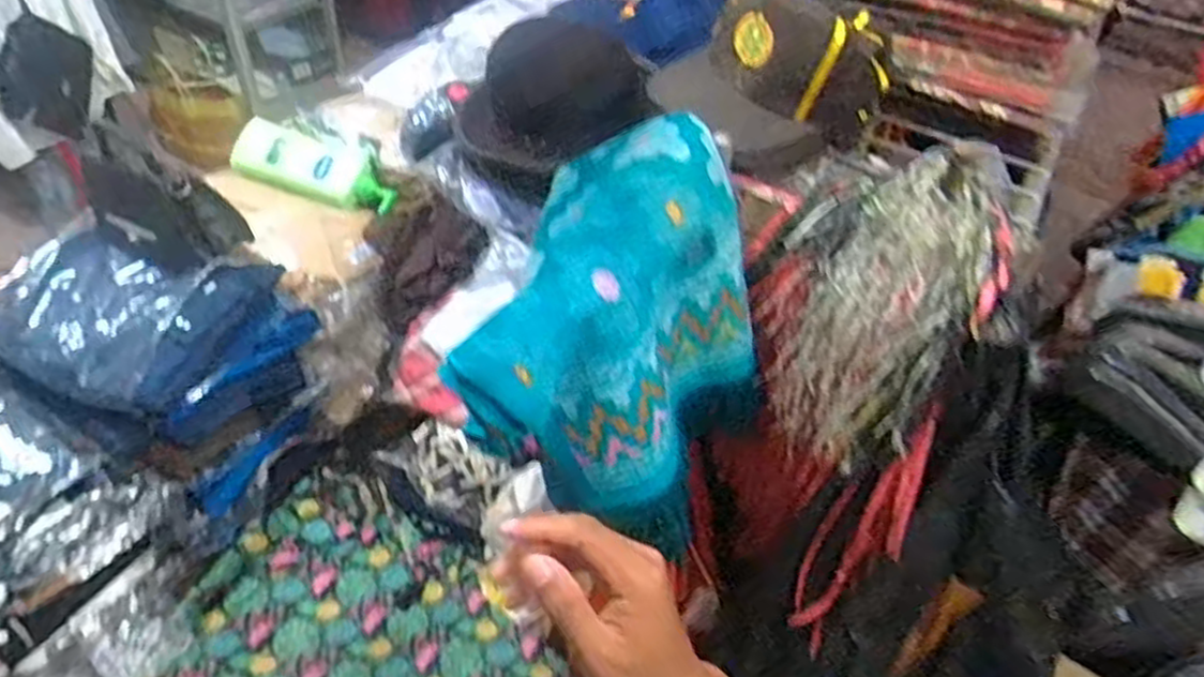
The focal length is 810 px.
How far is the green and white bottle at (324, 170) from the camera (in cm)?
105.4
